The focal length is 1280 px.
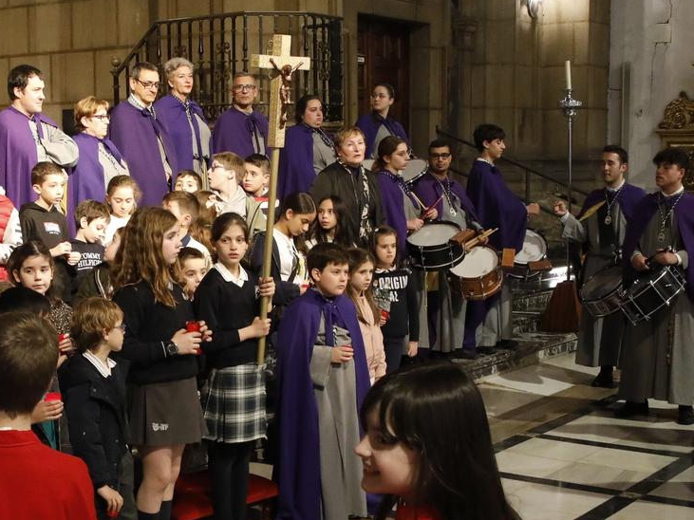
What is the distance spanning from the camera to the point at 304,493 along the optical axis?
6040mm

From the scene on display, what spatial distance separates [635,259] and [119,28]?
256 inches

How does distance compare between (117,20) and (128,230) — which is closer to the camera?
(128,230)

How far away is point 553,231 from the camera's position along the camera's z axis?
15.2 metres

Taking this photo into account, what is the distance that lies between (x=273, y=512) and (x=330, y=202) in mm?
2362

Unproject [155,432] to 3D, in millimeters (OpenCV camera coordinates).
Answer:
(-820, 736, 5389)

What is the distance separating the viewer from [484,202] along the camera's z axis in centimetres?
1101

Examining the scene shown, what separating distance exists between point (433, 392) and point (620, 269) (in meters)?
7.39

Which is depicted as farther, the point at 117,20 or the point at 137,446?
the point at 117,20

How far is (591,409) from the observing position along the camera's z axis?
31.2ft

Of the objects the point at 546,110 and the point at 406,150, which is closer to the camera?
the point at 406,150

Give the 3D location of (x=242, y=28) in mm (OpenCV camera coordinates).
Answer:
(-1009, -2192, 12310)

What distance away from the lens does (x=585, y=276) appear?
9750 millimetres

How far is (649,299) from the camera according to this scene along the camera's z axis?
29.0 feet

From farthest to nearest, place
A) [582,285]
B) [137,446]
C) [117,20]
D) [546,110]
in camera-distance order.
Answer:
1. [546,110]
2. [117,20]
3. [582,285]
4. [137,446]

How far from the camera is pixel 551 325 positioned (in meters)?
12.2

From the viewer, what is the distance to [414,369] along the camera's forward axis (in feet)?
7.43

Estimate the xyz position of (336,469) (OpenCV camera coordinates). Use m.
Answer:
(-0.05, 1.00, 6.09)

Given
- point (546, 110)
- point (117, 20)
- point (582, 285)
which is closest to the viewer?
point (582, 285)

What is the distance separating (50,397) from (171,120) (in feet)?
16.0

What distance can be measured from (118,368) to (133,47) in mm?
8484

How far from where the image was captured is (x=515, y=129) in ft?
54.4

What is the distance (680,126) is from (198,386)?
11091mm
